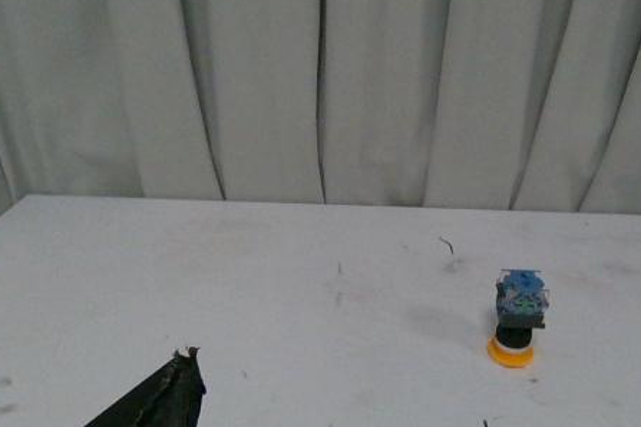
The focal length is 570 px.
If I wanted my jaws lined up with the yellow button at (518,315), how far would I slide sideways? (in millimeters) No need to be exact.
Estimate: 104 mm to the right.
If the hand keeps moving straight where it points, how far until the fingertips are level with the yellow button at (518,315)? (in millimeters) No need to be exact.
Approx. 277 mm.
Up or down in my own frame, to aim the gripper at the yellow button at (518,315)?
Go down.
